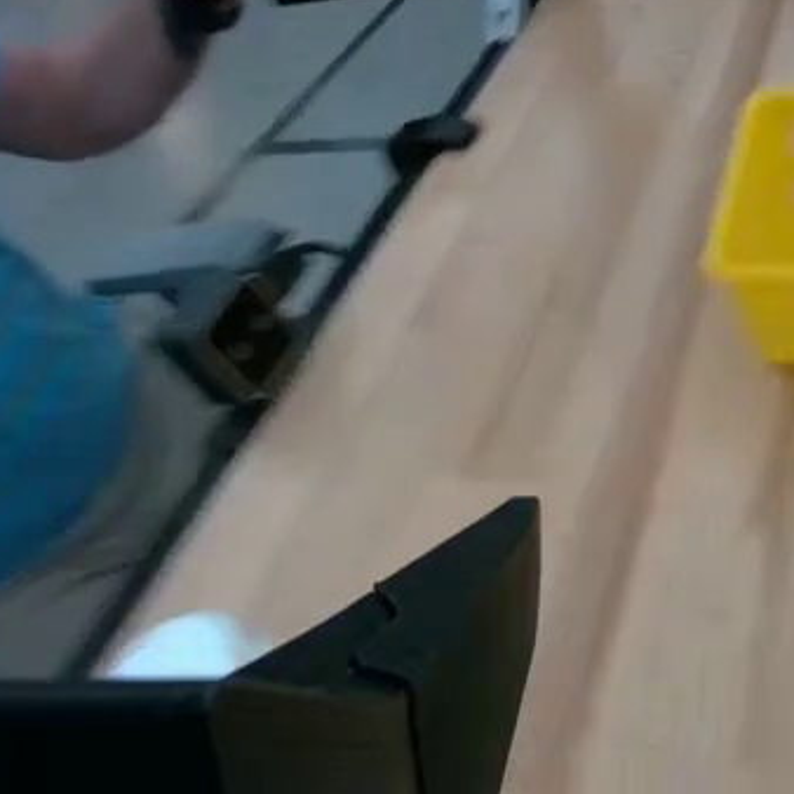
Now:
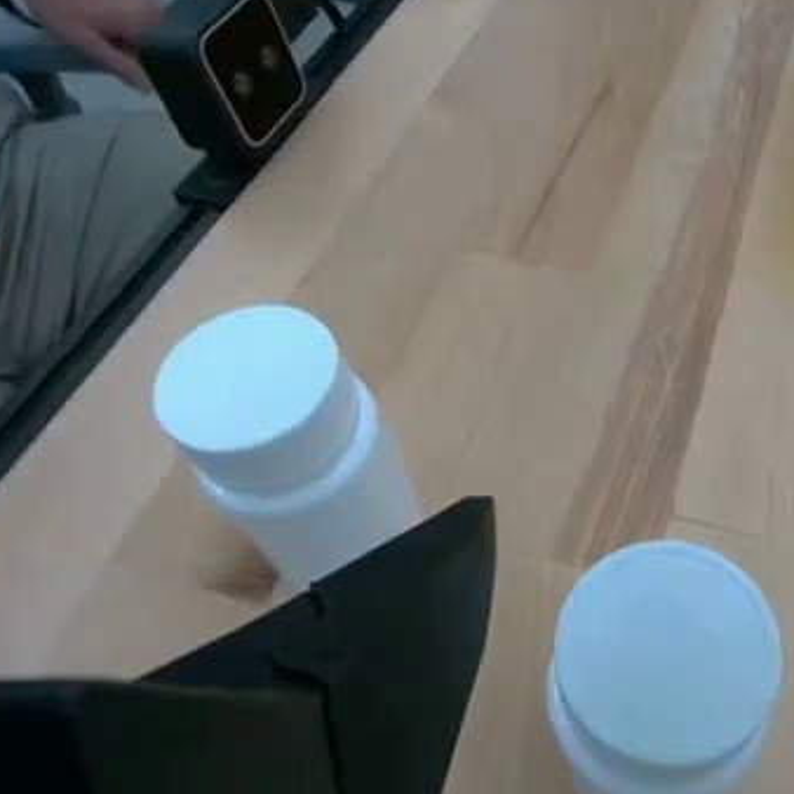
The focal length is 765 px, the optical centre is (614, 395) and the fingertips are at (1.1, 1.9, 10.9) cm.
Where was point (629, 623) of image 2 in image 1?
out of view
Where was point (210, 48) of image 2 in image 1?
[213, 333]
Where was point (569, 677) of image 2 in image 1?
out of view
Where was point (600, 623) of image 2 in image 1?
out of view
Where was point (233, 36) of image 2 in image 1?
[228, 320]
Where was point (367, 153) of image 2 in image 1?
[355, 386]
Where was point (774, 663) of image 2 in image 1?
out of view
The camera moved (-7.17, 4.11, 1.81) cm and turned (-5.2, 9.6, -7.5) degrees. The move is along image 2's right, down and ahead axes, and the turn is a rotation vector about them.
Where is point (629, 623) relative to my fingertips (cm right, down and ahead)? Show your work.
Same point in image 1: out of view, so can't triangulate
Depth by eye: about 12.2 cm
Right of the camera = (x - centre x) * depth / focal length = (629 - 614) * 12.2 / 765 = 0.2 cm
Down from the camera = (y - centre y) * depth / focal length = (623 - 395) * 12.2 / 765 = 3.6 cm
Offset = (right, down, depth) - fingertips = (0.2, 3.6, 12.2) - (1.1, 1.9, 10.9) = (-0.9, 1.7, 1.3) cm
Between the fingers? no
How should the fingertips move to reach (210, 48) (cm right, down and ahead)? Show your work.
Same point in image 1: (213, 333)
Lens distortion: small
Without the rotation = (213, 333) rotated by (5.2, -9.6, 7.5) degrees = (43, 183)
Shift in x = 43 - 210 = -167 px
Pixels from centre = 43 - 614 = -571 px
Depth = (focal length * move right - pixels from centre * move ahead) / shift = (765 * (-7.17) - (-571) * 1.81) / (-167) = (-5485.05 - (-1033.51)) / (-167) = -4451.54 / (-167) = 26.7 cm
Right of the camera: about -14.3 cm
Down from the camera: about -12.3 cm
Offset = (right, down, depth) - fingertips = (-14.3, -12.3, 26.7) - (1.1, 1.9, 10.9) = (-15.4, -14.2, 15.8) cm
Between the fingers? no
